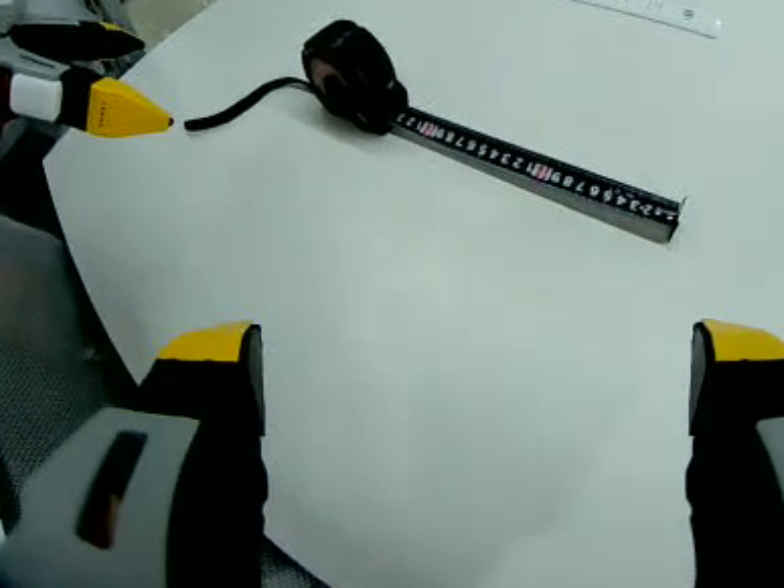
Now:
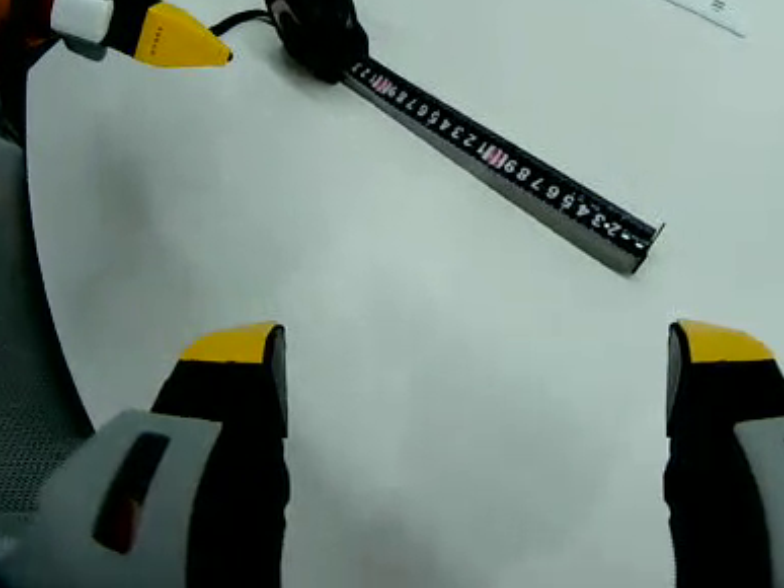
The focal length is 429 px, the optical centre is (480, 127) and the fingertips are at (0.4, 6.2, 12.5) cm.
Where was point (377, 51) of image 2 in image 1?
[413, 101]
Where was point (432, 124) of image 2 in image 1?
[482, 155]
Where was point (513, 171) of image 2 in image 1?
[559, 180]
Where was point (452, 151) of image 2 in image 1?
[504, 173]
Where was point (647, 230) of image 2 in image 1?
[673, 205]
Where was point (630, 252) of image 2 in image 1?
[665, 224]
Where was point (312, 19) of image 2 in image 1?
[357, 80]
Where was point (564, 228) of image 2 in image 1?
[609, 216]
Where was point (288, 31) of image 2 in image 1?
[333, 93]
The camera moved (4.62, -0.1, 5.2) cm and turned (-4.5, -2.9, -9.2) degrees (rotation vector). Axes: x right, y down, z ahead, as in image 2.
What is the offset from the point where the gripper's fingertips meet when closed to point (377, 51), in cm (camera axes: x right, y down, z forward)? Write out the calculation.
Same point in image 1: (413, 101)
Lens distortion: small
Corrected for the turn = (413, 101) rotated by (4.5, 2.9, 9.2) degrees = (442, 59)
Parallax in x = 442 - 377 = 65 px
Pixels from centre = 442 - 480 = -38 px
Depth = (focal length · move right - pixels from centre · move ahead) / parallax = (429 · 4.62 - (-38) · 5.2) / 65 = (1981.98 - (-197.6)) / 65 = 2179.58 / 65 = 33.5 cm
Right of the camera ≈ -8.2 cm
Down from the camera ≈ -6.1 cm
Offset = (right, down, depth) - fingertips = (-8.2, -6.1, 33.5) - (0.4, 6.2, 12.5) = (-8.6, -12.3, 21.0) cm
Is that point where the fingertips would close? no
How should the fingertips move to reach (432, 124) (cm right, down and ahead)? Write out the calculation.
Same point in image 1: (482, 155)
Lens distortion: small
Corrected for the turn = (482, 155) rotated by (4.5, 2.9, 9.2) degrees = (502, 123)
Parallax in x = 502 - 432 = 70 px
Pixels from centre = 502 - 480 = 22 px
Depth = (focal length · move right - pixels from centre · move ahead) / parallax = (429 · 4.62 - 22 · 5.2) / 70 = (1981.98 - 114.4) / 70 = 1867.58 / 70 = 26.7 cm
Right of the camera = (x - centre x) · depth / focal length = (432 - 480) · 26.7 / 429 = -3.0 cm
Down from the camera = (y - centre y) · depth / focal length = (124 - 127) · 26.7 / 429 = -0.2 cm
Offset = (right, down, depth) - fingertips = (-3.0, -0.2, 26.7) - (0.4, 6.2, 12.5) = (-3.4, -6.4, 14.2) cm
Is that point where the fingertips would close? no
